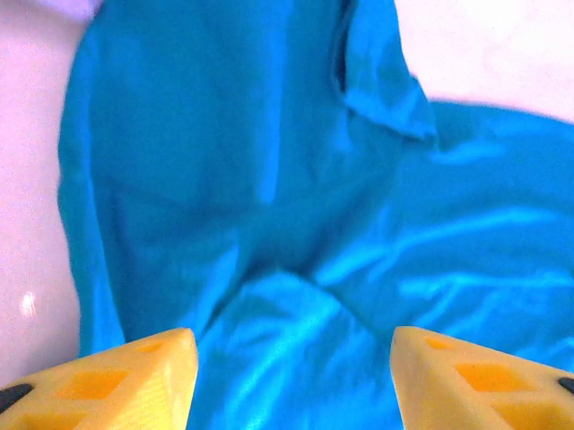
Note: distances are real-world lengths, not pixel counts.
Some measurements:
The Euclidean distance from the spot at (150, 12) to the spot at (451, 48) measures 6.3 inches.
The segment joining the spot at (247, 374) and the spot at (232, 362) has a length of 0.5 inches.
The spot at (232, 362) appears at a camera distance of 7.0 inches.
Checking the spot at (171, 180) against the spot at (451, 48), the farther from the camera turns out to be the spot at (451, 48).
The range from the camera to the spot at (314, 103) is 6.9 inches.
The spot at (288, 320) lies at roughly 7.3 inches from the camera.
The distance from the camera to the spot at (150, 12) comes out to 5.7 inches.
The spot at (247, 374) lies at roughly 7.2 inches from the camera.
